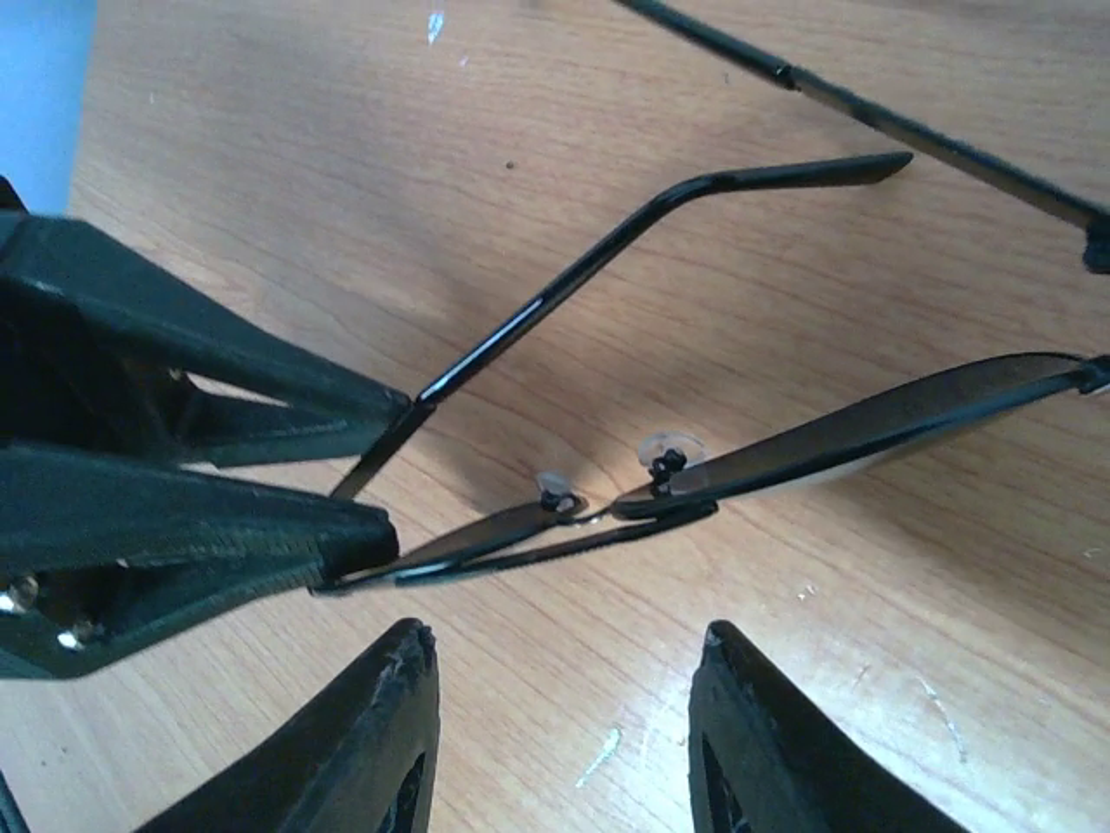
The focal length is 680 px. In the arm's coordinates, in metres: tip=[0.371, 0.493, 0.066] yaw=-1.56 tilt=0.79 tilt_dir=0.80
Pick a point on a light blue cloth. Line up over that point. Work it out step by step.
Light blue cloth: at (44, 33)
Going straight down, the gripper lands at: (713, 581)
Offset right in the picture: about -0.342 m
Offset up in the picture: about 0.236 m
Picture right, in the arm's axes = (cos(yaw), sin(yaw)) = (cos(-1.56), sin(-1.56)) = (0.011, -1.000)
Picture up, in the arm's axes = (-sin(yaw), cos(yaw)) = (1.000, 0.011)
Move = offset right * picture right + offset up * picture up = -0.342 * (0.011, -1.000) + 0.236 * (1.000, 0.011) = (0.232, 0.345) m
Goal = tip + move = (0.371, 0.493) + (0.232, 0.345) = (0.603, 0.838) m
Distance to move = sqrt(0.232^2 + 0.345^2) = 0.416 m
Lined up before the move (within 0.02 m)? 0.416 >= 0.02, so no
